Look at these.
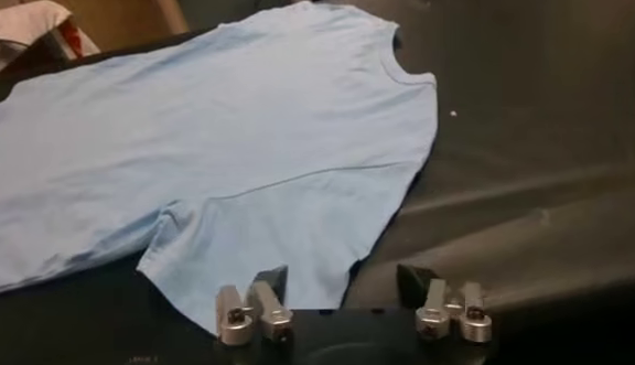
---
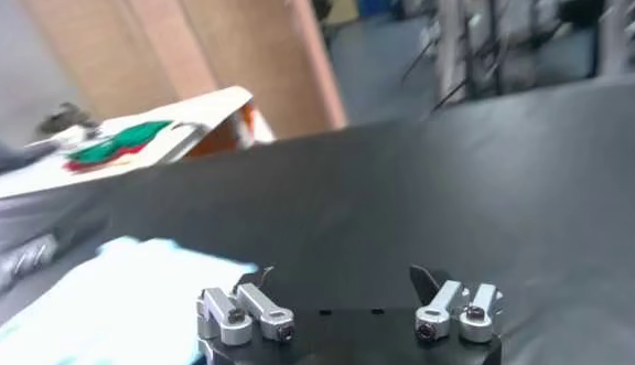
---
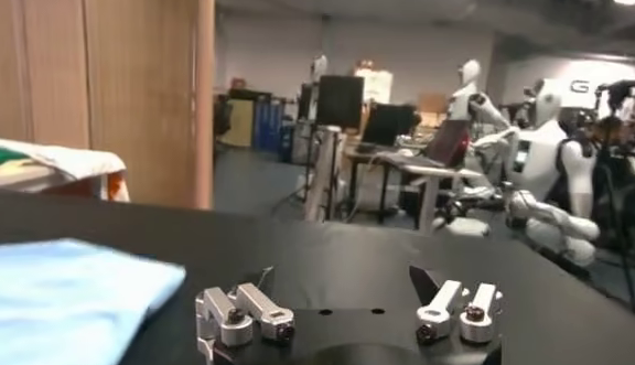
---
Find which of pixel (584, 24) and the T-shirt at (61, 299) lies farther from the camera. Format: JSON {"estimate": "pixel (584, 24)"}
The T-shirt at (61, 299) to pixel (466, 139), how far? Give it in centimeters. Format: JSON {"estimate_cm": 171.1}
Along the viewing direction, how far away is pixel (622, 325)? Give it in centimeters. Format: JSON {"estimate_cm": 42.8}
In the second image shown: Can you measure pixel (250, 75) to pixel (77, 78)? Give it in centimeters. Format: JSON {"estimate_cm": 106.3}
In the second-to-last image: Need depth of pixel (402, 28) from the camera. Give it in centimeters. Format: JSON {"estimate_cm": 503.6}
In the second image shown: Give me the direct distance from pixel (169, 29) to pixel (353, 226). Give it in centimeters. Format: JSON {"estimate_cm": 188.7}
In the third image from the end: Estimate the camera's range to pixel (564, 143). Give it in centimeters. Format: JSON {"estimate_cm": 27.8}
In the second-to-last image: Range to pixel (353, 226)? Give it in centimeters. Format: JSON {"estimate_cm": 40.0}
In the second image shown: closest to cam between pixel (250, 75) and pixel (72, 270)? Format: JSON {"estimate": "pixel (72, 270)"}
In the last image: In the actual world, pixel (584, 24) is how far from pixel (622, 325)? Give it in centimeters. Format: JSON {"estimate_cm": 724.7}
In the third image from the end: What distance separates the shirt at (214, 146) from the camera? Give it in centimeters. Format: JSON {"estimate_cm": 36.8}
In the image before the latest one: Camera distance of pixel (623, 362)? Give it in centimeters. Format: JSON {"estimate_cm": 20.2}
